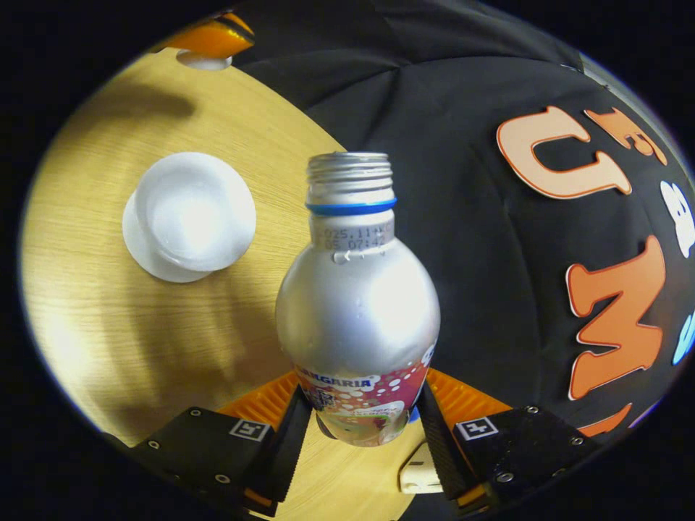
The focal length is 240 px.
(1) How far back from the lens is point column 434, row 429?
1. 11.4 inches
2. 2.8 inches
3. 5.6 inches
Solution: 2
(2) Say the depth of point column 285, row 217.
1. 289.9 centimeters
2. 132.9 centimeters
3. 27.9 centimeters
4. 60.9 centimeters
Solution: 3
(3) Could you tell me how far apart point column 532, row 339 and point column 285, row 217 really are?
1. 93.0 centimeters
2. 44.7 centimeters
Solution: 2
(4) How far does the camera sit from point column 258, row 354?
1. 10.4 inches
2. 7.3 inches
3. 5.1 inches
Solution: 2
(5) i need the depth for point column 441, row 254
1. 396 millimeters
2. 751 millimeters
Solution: 1
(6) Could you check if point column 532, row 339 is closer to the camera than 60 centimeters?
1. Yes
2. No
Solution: 1
